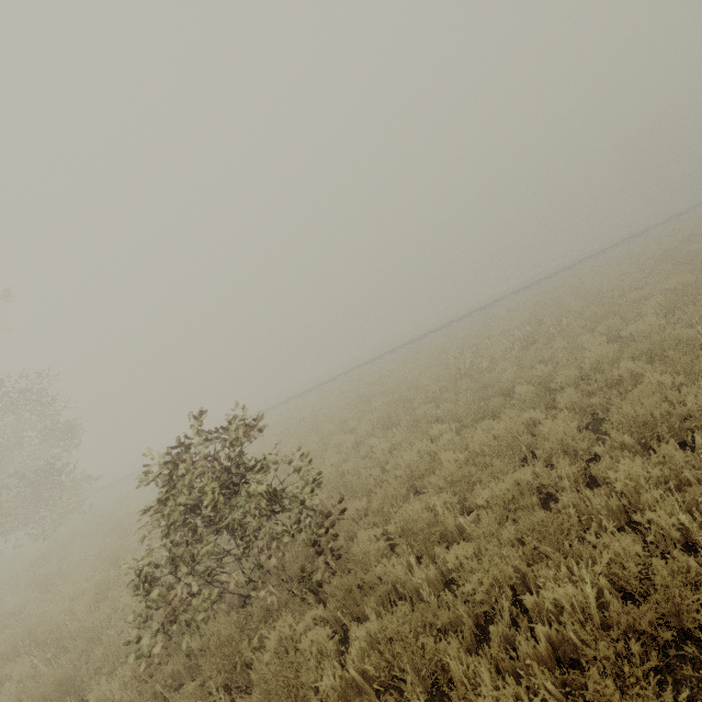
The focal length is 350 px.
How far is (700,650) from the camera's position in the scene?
2.64 m

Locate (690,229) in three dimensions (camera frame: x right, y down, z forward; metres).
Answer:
(20.24, -7.22, 20.92)

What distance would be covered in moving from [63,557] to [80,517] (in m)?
10.6

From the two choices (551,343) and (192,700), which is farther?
(551,343)

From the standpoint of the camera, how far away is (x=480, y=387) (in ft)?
32.3

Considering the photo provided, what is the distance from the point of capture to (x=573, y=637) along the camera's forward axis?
2.83m

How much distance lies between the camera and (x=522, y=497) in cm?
486

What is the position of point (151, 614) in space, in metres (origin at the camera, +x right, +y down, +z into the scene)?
(-2.57, 3.41, 4.54)

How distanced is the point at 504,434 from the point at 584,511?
2.00 metres

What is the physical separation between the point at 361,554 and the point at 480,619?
1865mm

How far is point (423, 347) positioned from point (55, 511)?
72.5ft

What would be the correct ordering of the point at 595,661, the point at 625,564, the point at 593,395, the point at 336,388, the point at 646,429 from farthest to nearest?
the point at 336,388, the point at 593,395, the point at 646,429, the point at 625,564, the point at 595,661

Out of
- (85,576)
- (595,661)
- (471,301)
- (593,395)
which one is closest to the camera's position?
(595,661)

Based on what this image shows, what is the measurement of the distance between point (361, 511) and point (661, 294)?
12161 mm

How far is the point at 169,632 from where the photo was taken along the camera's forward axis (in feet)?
15.8

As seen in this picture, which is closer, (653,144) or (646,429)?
(646,429)

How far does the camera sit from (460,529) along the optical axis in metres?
4.97

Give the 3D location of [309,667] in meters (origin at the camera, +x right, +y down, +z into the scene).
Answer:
(-0.44, 3.36, 3.73)

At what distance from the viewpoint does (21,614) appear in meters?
9.23

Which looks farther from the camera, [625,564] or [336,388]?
[336,388]

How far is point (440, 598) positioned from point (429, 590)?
167mm

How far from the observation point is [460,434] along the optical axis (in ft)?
27.2
